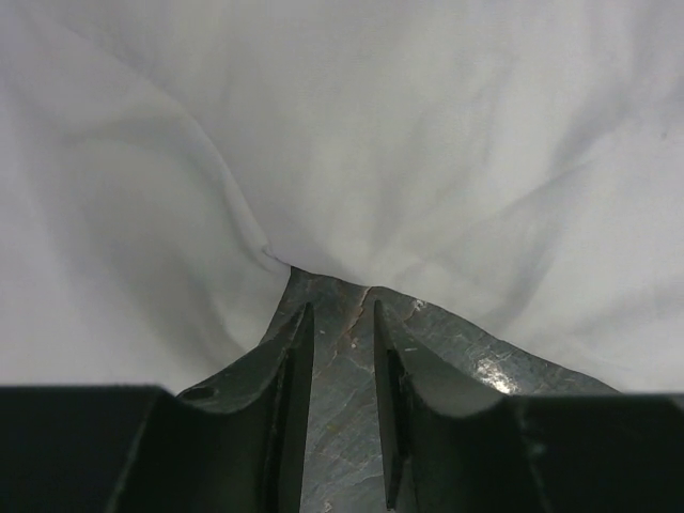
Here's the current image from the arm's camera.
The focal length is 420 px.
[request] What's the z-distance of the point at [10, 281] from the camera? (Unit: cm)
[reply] It's roughly 16.2 cm from the lens.
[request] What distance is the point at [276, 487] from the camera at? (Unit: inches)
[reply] About 2.7 in from the camera.
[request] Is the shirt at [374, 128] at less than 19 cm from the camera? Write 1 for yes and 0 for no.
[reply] 1
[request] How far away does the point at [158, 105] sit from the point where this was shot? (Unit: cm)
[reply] 13.8 cm from the camera.
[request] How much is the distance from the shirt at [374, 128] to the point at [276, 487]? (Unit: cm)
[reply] approx 11.1 cm
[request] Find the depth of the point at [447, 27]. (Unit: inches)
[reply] About 5.1 in from the camera.
